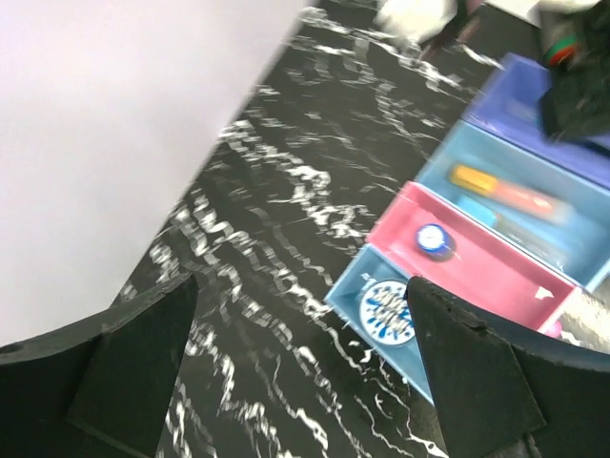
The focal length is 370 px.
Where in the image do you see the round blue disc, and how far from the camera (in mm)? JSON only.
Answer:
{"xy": [389, 309], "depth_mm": 347}

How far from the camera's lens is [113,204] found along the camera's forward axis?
54.8 centimetres

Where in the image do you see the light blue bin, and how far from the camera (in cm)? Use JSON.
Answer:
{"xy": [347, 285], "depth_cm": 38.6}

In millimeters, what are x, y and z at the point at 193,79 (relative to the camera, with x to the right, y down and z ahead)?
(-160, -215, 520)

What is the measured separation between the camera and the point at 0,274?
492 mm

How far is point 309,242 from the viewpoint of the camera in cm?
48.8

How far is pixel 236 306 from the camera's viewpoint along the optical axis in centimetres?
52.3

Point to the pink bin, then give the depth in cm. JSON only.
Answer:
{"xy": [497, 271], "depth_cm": 37.6}

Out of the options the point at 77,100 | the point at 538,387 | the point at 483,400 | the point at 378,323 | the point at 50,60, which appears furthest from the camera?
the point at 77,100

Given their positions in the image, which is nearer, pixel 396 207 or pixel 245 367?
pixel 396 207

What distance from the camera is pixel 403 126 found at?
45.7cm

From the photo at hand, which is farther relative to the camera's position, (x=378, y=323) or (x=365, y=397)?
(x=365, y=397)

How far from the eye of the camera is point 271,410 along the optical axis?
0.467 m

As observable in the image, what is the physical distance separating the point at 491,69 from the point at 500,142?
0.457 ft

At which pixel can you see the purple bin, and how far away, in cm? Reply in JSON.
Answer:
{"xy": [520, 95], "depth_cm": 38.5}

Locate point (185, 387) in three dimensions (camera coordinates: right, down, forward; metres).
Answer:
(-0.177, 0.227, 0.539)

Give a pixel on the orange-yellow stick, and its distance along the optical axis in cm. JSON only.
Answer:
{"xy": [497, 187], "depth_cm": 37.7}

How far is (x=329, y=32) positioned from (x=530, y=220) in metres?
0.382

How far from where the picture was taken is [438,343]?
0.115 m

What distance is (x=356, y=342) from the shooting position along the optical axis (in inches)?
17.01

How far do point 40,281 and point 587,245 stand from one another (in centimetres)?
68.3

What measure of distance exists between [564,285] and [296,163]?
347mm
